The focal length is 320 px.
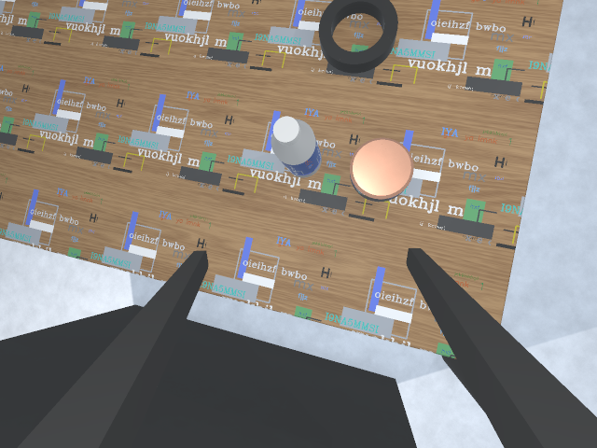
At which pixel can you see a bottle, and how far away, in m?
(296, 147), 0.378 m

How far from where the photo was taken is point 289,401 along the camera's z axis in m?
0.770

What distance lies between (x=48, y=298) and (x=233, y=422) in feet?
3.649

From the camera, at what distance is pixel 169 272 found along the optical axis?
1.681ft

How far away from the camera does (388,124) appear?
46.9 centimetres

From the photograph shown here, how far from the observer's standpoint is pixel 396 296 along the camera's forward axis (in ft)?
1.479

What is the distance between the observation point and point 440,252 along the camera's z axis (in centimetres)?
44.5

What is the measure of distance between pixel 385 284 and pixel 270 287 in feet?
0.551

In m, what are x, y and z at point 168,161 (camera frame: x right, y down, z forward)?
(-0.214, -0.102, 0.526)

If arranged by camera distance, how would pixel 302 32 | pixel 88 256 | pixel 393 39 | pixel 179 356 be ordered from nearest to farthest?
pixel 393 39 < pixel 302 32 < pixel 88 256 < pixel 179 356

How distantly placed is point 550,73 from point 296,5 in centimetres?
99.3

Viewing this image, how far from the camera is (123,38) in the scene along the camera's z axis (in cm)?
55.8

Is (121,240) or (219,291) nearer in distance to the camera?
(219,291)

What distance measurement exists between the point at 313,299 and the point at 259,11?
0.464 m

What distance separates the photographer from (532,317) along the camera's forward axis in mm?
1001

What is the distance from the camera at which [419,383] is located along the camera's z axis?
3.424 feet

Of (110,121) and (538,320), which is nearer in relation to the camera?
(110,121)

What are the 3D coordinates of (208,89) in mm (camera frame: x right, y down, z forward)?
(-147, -220, 523)

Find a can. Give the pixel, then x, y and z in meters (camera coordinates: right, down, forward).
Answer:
[381,169], at (0.112, -0.074, 0.432)
